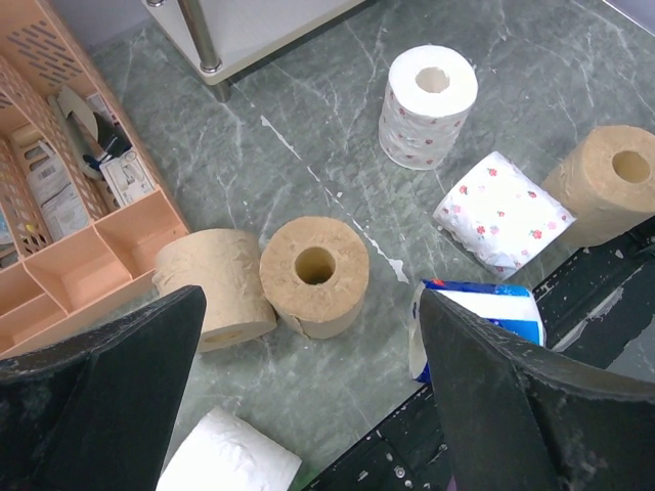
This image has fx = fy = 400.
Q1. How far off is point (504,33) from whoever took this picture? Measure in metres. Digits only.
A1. 0.654

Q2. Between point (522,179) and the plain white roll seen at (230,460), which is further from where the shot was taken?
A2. point (522,179)

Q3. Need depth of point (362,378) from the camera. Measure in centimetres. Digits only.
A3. 46.6

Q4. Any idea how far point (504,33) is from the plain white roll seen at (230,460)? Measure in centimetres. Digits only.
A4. 72.7

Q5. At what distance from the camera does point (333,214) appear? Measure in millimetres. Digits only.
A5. 540

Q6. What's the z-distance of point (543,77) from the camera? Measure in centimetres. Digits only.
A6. 62.0

